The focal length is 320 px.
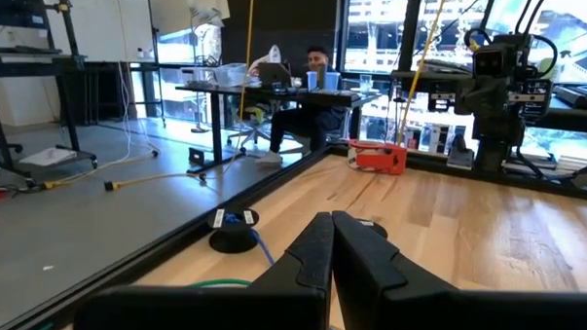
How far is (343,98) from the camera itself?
2083 millimetres

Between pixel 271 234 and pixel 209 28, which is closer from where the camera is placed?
pixel 271 234

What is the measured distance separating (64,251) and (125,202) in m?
0.660

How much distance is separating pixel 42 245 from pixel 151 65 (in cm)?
345.6

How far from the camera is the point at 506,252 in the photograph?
422 mm

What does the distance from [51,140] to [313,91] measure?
3213 mm

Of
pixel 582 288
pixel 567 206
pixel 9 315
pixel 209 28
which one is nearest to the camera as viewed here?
pixel 582 288

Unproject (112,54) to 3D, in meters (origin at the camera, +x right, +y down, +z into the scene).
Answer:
(-2.343, -1.435, 4.087)

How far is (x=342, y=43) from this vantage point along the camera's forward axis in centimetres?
359.5

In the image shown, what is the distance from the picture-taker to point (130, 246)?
1845 millimetres

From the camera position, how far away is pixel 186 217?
2.217m

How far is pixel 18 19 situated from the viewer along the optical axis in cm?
256.1

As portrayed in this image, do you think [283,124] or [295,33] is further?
[295,33]

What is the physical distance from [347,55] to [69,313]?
12.134ft

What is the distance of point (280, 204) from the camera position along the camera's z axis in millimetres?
545

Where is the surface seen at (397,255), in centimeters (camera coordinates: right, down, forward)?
(2.3, 2.0, 6.9)

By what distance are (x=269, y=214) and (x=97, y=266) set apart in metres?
1.586

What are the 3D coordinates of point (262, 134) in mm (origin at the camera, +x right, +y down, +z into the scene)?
(-376, -362, 3825)

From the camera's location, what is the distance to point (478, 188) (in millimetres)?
641

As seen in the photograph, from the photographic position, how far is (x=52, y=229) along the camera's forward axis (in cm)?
199.8

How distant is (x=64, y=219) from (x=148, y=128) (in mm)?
2540

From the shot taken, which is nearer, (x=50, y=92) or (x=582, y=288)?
(x=582, y=288)

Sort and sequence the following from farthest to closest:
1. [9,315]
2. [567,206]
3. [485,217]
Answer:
[9,315] → [567,206] → [485,217]
